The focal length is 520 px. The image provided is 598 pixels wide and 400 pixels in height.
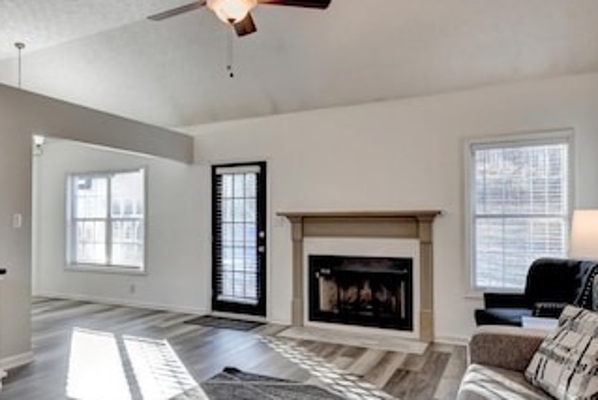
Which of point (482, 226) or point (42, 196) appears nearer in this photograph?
point (482, 226)

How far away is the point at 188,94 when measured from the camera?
6435 mm

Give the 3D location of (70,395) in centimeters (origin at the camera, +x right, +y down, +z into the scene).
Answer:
(-164, 140, 350)

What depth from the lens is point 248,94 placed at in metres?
6.30

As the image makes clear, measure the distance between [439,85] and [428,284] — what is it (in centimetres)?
204

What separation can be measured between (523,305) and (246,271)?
3.08m

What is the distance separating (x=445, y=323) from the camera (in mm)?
5715

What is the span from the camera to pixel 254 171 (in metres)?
6.61

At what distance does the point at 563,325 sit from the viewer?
115 inches

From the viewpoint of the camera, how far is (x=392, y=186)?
19.6 ft

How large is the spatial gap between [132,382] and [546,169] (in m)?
4.28

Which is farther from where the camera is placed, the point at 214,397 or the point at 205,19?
the point at 205,19

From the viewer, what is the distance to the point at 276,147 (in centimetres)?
647

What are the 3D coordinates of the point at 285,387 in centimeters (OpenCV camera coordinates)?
(-13, 141, 397)

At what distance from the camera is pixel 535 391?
2649 mm

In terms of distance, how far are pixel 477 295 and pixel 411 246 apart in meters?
0.77

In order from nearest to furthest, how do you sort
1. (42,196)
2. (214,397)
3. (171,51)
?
(214,397) < (171,51) < (42,196)

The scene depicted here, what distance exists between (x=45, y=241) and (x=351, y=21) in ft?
18.7

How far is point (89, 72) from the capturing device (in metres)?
6.19

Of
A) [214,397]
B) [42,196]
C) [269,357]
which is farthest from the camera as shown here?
[42,196]

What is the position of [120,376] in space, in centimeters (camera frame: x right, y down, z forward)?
(-144, 142, 401)

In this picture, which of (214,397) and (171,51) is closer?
(214,397)

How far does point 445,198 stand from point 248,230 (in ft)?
7.67
